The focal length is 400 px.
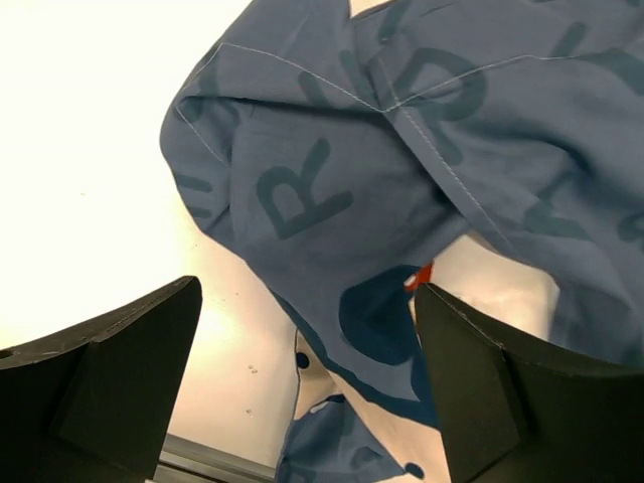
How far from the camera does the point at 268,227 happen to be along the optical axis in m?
0.232

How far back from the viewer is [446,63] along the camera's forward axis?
0.202 metres

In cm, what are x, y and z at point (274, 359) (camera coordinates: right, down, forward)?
(-3.9, 9.5, 32.4)

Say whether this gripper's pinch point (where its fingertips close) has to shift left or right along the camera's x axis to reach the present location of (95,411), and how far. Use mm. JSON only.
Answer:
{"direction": "left", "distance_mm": 42}

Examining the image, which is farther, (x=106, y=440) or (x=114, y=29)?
(x=114, y=29)

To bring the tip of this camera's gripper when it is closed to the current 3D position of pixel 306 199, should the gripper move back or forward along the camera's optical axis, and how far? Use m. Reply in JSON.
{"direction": "forward", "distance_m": 0.080}

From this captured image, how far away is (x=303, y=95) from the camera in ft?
0.687

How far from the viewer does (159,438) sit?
0.117 m

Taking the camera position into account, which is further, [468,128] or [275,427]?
[275,427]

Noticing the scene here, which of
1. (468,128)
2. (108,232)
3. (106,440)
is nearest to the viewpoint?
(106,440)

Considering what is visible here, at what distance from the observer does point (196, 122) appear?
230 millimetres

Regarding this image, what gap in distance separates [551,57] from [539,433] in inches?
8.10

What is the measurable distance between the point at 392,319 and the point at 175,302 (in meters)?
0.144

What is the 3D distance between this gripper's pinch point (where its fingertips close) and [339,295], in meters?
0.088

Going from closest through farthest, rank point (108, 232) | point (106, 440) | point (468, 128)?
point (106, 440), point (468, 128), point (108, 232)

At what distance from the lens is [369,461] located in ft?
1.029

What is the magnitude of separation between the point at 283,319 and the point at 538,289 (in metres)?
0.186

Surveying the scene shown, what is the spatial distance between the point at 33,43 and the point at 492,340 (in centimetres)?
31.7

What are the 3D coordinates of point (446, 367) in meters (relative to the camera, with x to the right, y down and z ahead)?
(0.036, 0.036, 0.114)

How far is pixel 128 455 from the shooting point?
3.86 inches

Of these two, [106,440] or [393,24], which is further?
[393,24]

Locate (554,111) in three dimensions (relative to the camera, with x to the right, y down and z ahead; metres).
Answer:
(0.119, -0.067, 0.200)

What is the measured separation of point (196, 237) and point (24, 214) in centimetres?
11.9

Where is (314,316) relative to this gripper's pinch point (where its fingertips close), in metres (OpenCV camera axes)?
(0.001, 0.027, 0.087)

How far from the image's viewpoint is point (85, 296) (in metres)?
0.292

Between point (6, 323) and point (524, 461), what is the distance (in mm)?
346

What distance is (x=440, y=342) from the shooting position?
119 millimetres
